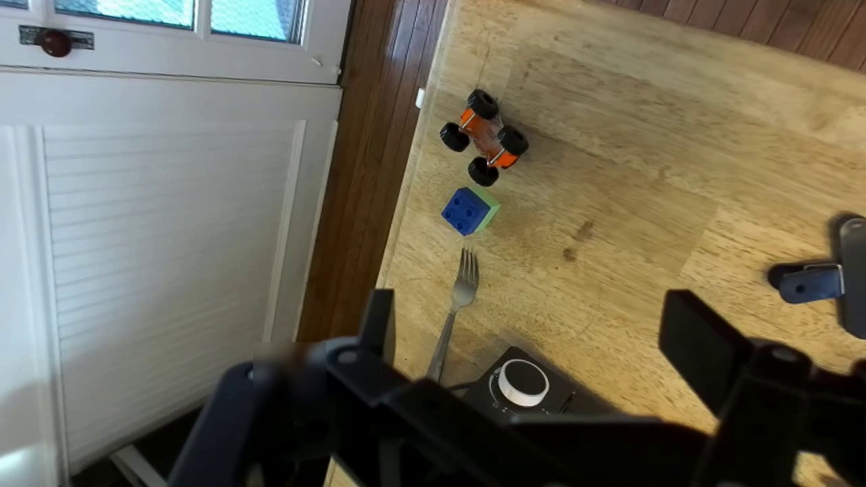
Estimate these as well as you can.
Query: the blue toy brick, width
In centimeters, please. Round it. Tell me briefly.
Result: 3 centimetres or so.
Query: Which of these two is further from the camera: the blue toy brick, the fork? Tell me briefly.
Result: The fork, it's more distant.
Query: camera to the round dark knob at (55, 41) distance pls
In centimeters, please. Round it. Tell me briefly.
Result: 107 centimetres, roughly.
